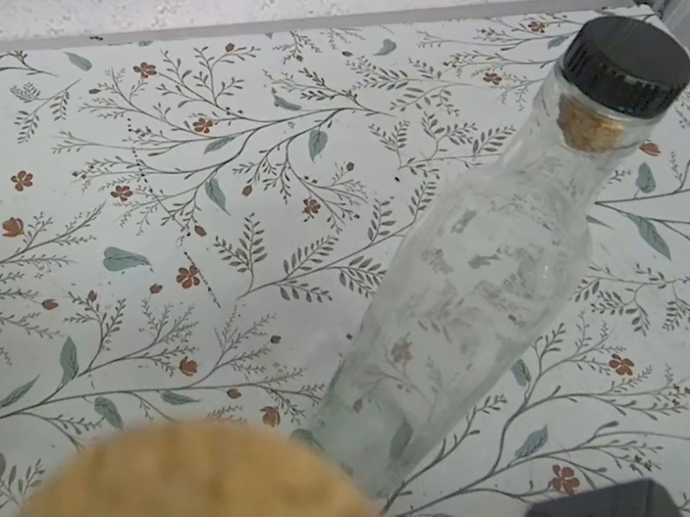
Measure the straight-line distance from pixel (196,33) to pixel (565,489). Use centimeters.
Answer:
Looks like 41.0 centimeters.
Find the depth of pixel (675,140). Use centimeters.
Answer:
60.6 centimeters or so.
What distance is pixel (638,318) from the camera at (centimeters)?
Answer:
The depth is 49.7 centimeters.
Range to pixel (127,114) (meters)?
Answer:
The camera is 0.484 meters from pixel (127,114).
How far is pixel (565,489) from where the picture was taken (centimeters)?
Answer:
Approximately 42.0 centimeters.
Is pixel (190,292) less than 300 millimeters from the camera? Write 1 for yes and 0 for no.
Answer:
0
